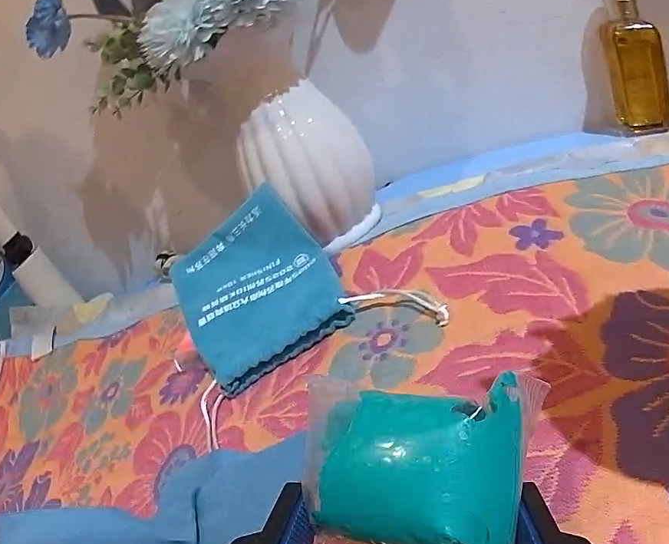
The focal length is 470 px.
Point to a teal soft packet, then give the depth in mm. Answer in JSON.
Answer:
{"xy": [416, 481], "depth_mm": 92}

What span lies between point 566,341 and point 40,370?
466mm

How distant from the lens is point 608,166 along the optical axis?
10.79 inches

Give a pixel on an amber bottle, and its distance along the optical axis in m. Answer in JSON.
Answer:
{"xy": [630, 60], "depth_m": 0.297}

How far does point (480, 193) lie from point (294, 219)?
0.410 feet

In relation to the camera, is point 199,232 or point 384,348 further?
point 199,232

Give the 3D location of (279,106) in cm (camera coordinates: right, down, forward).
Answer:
(-3.8, -10.9, 29.6)

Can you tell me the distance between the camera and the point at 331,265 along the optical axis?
0.932 ft

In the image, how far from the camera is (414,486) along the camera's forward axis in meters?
0.092

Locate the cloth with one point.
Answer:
(108, 536)

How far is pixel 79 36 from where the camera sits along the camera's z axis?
37.8cm

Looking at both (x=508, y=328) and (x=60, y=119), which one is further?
(x=60, y=119)

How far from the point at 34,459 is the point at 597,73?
1.827 feet

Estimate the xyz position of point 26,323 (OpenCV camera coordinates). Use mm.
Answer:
(-356, 37, 460)

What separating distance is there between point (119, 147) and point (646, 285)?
0.467m

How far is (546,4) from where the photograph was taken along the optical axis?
12.36 inches

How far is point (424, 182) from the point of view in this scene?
38.4 cm

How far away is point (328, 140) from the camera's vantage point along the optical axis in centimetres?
30.6

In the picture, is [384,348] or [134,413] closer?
[384,348]

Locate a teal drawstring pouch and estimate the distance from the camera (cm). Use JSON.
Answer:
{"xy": [258, 304], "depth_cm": 28.1}

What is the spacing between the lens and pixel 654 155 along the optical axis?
0.268 metres
